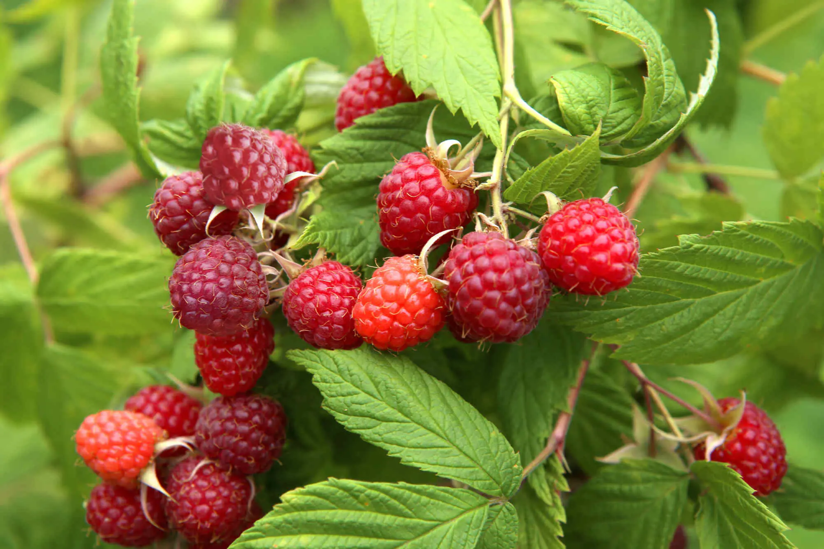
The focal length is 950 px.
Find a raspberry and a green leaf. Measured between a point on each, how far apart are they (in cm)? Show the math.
Raspberry: at (494, 288), depth ≈ 15.4 cm
Green leaf: at (371, 517), depth ≈ 16.4 cm
Difference in the image plane ≈ 4.5 cm
Depth difference = 16.4 - 15.4 = 1.0 cm
Total distance = √(difference in the image plane² + depth difference²) = √(4.5² + 1.0²) = 4.6 cm
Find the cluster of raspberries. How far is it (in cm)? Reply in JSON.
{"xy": [179, 466], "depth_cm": 18.3}
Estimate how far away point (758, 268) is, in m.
0.187
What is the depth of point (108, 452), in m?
0.180
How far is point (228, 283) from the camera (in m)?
0.165
